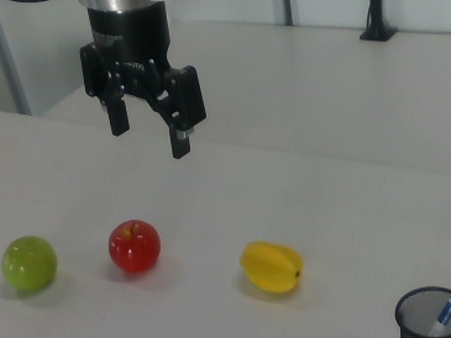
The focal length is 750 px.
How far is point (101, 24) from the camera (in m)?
0.715
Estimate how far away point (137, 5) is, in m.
0.698
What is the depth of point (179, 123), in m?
0.771
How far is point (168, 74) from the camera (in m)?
0.746
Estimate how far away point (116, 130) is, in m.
0.841
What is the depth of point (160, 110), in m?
0.765
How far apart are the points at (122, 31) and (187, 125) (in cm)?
11.1
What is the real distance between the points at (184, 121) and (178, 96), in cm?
2.7
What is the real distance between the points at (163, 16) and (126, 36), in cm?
4.6
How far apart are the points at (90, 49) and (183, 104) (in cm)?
13.3
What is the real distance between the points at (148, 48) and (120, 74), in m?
0.056
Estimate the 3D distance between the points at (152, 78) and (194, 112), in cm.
5.4
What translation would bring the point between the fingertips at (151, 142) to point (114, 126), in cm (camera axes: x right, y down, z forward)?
-4.3, -1.8, 0.7
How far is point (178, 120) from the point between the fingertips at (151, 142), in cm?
7.3
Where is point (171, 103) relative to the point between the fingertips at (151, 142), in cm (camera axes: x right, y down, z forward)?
3.0, -3.7, -5.8
